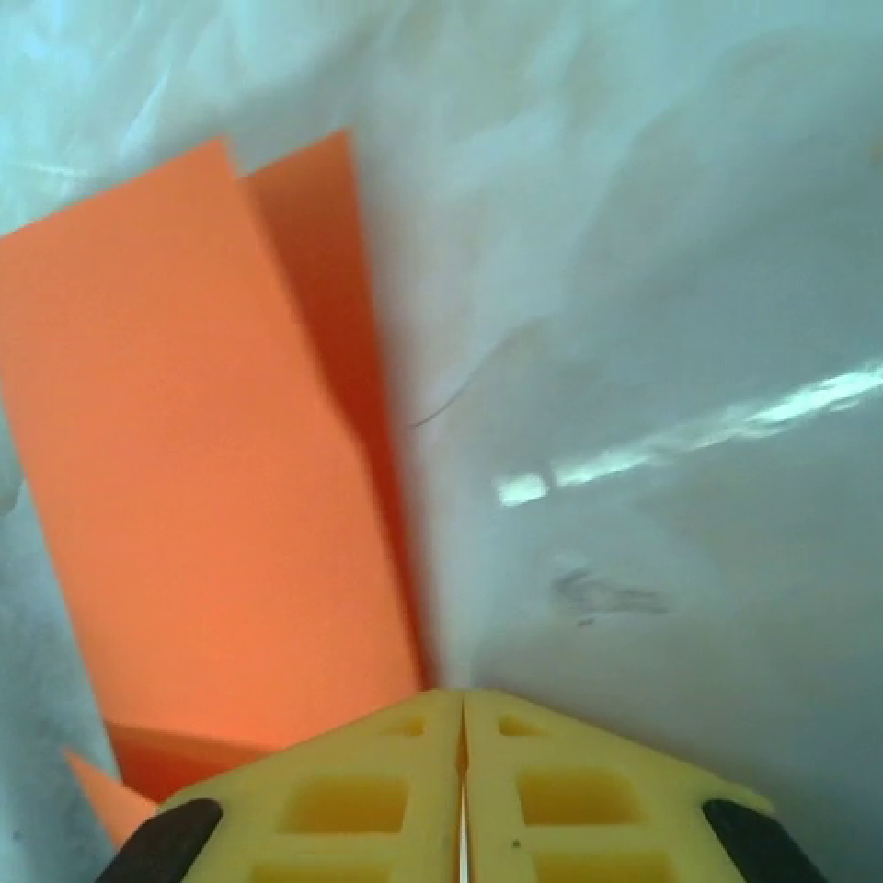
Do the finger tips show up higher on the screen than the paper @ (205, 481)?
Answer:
No.
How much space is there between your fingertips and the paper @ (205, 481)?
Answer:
Around 2.4 inches to the paper @ (205, 481).
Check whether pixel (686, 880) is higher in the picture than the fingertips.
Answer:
No.
